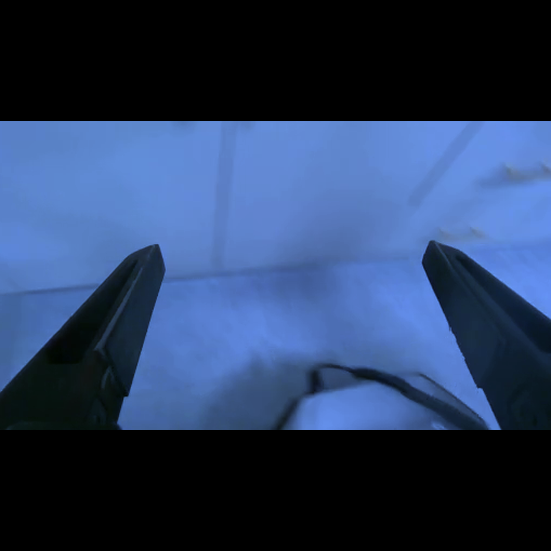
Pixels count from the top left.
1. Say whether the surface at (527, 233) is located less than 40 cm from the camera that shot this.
No.
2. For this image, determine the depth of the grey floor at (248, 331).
86.6 cm.
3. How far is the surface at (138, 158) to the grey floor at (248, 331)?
52.0 cm.
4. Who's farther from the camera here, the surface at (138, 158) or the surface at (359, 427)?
The surface at (359, 427).
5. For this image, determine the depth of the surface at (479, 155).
63.2 cm.
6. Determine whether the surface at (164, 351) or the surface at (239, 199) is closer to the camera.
The surface at (239, 199).
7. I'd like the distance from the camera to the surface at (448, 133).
55.6 cm.
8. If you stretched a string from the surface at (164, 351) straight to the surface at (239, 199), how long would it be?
43.0 cm.
